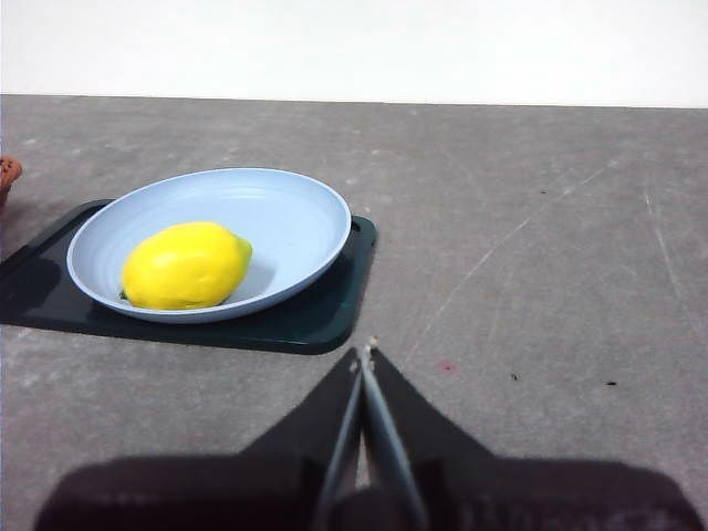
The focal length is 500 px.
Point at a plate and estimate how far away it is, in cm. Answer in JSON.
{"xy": [293, 220], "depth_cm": 40.7}
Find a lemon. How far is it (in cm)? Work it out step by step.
Position in the image: (188, 266)
Edges: (186, 224), (186, 308)
Apparent span = 308 − 224 = 84 px
Actual span ≈ 5.4 cm
Depth = focal length × actual span / apparent span = 500 × 5.4 / 84 = 32.1 cm
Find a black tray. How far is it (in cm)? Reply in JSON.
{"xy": [40, 298], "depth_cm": 34.2}
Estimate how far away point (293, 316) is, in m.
0.322
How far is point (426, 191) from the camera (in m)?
0.480
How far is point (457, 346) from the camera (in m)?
0.304
